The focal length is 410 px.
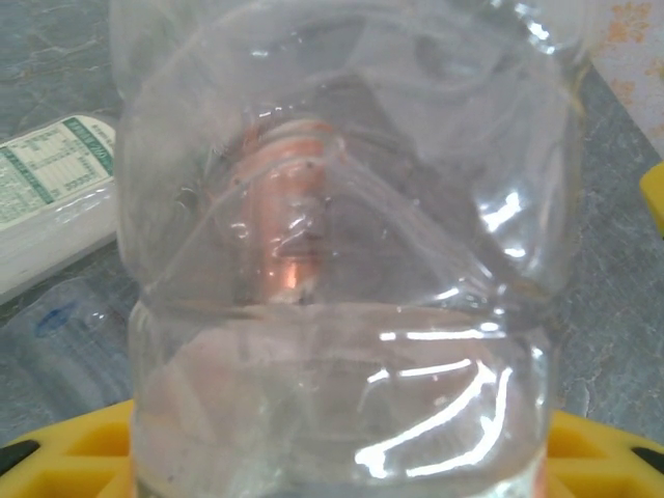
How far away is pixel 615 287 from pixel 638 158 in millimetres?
197

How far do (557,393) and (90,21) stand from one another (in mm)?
462

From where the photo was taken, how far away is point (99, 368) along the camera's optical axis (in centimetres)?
22.6

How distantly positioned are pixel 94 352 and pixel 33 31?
0.236 metres

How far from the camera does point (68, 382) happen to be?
21.9 cm

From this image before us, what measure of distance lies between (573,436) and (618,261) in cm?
41.4

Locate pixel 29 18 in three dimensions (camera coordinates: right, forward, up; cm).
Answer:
(-21.5, 29.2, 16.7)

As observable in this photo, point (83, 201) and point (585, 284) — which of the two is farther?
point (585, 284)

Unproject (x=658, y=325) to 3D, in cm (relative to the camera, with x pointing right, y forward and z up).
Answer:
(31.5, 38.4, -7.2)

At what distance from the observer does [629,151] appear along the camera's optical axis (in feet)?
1.566

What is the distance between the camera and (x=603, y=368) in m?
0.342

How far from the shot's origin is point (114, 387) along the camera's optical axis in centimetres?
22.5

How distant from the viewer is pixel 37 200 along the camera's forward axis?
0.187m

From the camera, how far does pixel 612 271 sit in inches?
15.41

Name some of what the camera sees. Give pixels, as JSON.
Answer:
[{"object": "dented clear bottle", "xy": [342, 270]}]

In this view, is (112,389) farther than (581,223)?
No

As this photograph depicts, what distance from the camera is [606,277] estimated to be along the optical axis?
386mm

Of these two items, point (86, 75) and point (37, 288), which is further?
point (86, 75)
